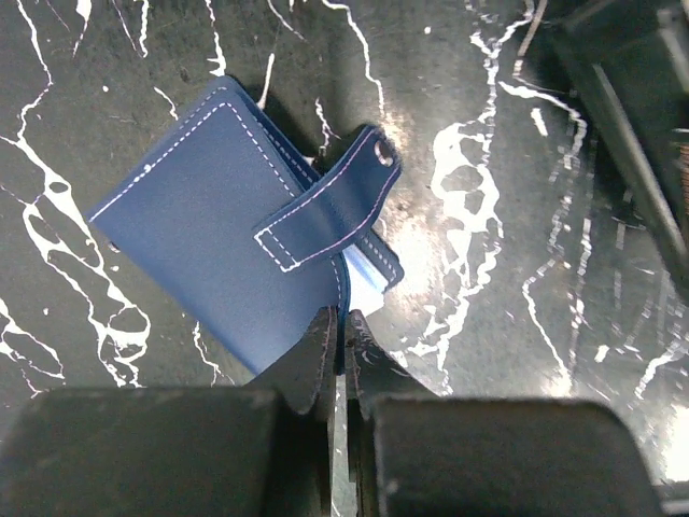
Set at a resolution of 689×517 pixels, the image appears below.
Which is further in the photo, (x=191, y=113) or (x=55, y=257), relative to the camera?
(x=55, y=257)

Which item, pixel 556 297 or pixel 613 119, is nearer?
pixel 613 119

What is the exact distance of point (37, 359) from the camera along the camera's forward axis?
190 mm

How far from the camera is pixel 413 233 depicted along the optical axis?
0.174 metres

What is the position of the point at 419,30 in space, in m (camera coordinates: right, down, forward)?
(0.026, -0.082, 0.147)

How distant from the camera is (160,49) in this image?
0.147 m

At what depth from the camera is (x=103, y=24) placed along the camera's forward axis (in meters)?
0.144

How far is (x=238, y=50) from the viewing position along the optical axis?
148 mm

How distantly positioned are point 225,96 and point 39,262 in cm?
10.9

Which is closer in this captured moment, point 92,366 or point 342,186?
point 342,186

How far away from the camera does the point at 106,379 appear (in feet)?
0.640

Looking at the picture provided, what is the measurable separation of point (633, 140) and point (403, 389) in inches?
4.50

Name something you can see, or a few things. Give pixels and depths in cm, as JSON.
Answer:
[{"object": "card holder", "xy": [215, 226], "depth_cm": 15.0}]

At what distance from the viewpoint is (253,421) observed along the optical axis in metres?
0.039

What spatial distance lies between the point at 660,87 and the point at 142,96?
16.8 centimetres

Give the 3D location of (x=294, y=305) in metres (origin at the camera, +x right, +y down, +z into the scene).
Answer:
(-0.019, 0.016, 0.156)

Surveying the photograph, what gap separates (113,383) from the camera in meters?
0.196

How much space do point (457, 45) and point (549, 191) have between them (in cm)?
6.8
